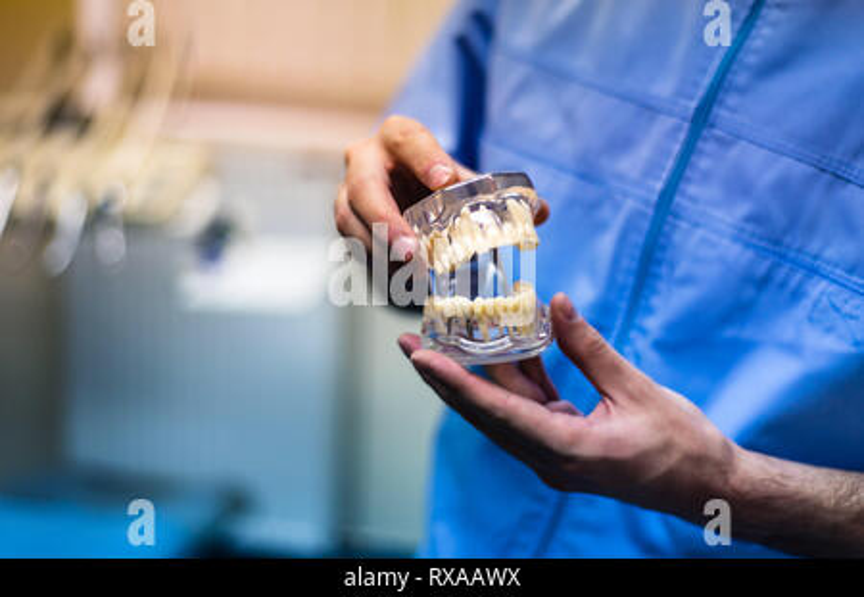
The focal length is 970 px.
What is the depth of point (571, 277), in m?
0.587
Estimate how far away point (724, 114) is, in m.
0.526
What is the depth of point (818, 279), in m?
0.498
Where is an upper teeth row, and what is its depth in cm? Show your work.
Location: (479, 235)
Edge pixels: (423, 252), (532, 217)
Size in the image = √((532 - 423)² + (252 - 217)²) = 114 px
True size ≈ 5.6 cm
Distance = focal length × true size / size in the image = 970 × 5.6 / 114 = 47.6 cm
